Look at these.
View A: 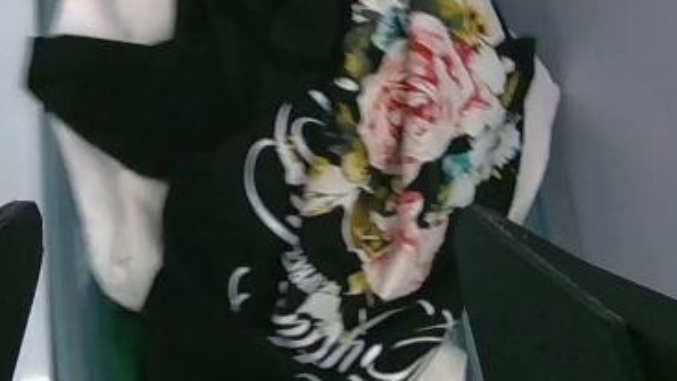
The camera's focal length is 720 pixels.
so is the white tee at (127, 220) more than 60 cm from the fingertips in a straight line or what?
No

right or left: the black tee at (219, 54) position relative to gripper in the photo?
Left

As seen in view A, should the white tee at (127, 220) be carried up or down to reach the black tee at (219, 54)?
Up

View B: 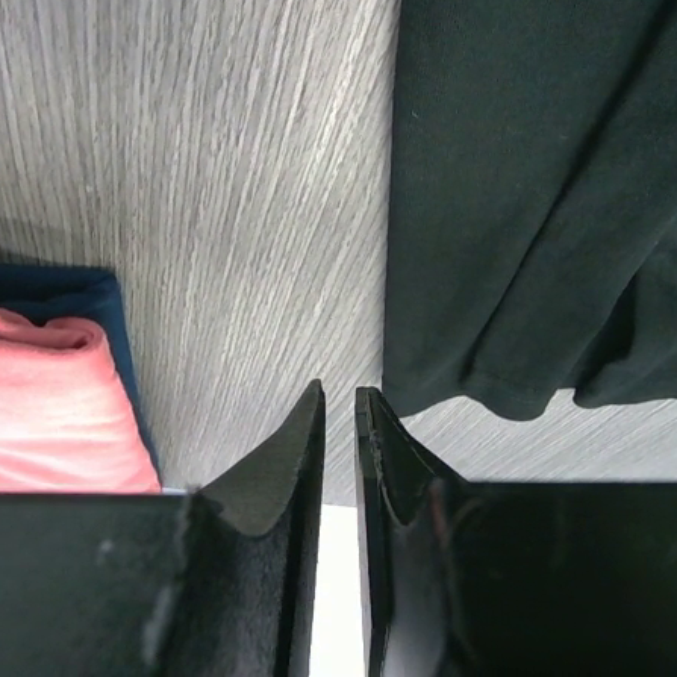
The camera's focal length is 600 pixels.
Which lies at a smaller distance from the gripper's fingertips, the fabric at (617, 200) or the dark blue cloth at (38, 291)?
The fabric

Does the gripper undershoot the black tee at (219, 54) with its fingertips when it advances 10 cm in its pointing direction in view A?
Yes

